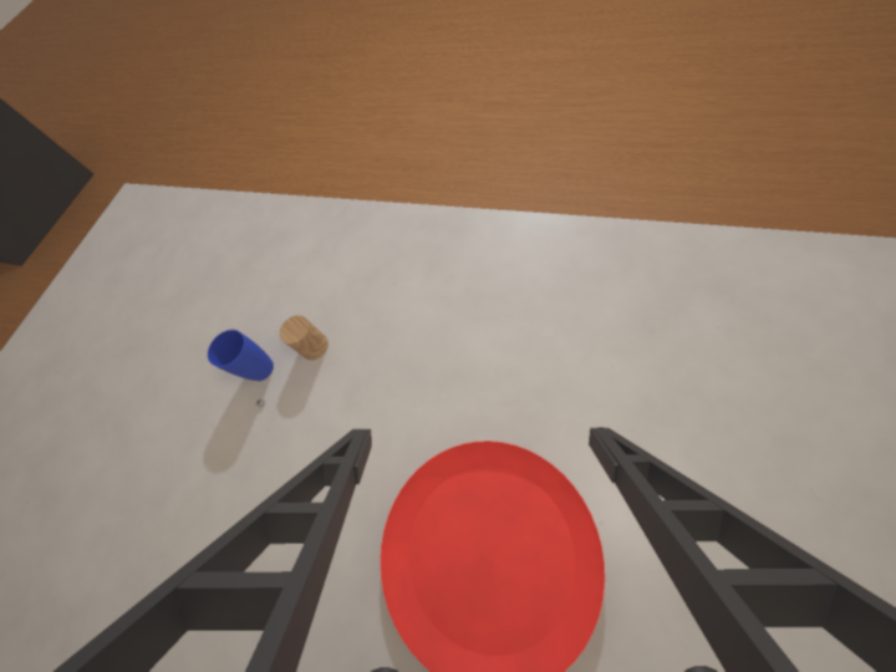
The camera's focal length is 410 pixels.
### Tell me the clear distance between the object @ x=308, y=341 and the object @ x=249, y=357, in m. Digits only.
0.032

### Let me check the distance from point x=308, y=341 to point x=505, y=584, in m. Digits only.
0.322

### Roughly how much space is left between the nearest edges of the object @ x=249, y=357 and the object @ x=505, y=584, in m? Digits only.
0.225

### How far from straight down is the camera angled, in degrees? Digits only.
28

